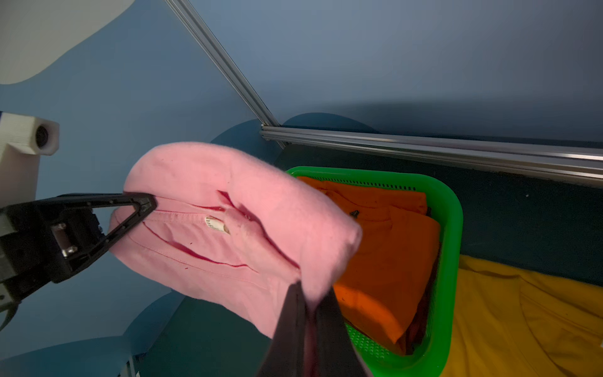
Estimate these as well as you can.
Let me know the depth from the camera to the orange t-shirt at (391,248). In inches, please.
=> 13.3 in
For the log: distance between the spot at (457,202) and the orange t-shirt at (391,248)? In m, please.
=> 0.112 m
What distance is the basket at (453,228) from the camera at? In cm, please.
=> 28.7 cm
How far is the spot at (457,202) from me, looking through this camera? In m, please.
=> 0.298 m
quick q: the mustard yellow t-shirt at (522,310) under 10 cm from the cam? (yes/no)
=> no
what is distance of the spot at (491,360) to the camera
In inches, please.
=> 10.2 in
